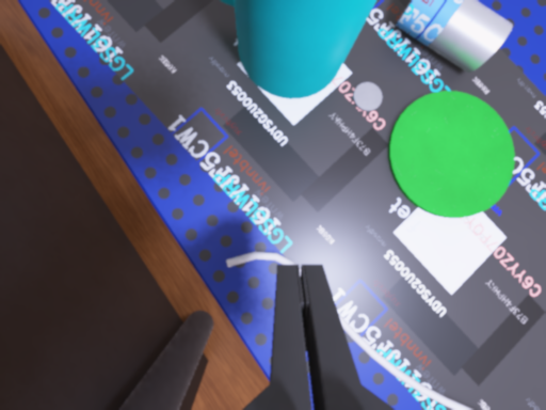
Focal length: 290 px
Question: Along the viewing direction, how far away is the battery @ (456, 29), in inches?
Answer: 7.2 inches

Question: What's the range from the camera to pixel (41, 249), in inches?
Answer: 22.5 inches

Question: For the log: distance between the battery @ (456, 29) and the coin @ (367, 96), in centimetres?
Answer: 6.4 centimetres

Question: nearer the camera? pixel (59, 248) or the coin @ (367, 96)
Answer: The coin @ (367, 96)

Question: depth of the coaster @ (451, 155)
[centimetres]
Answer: 20.2 centimetres

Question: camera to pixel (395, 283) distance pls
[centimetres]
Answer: 19.7 centimetres

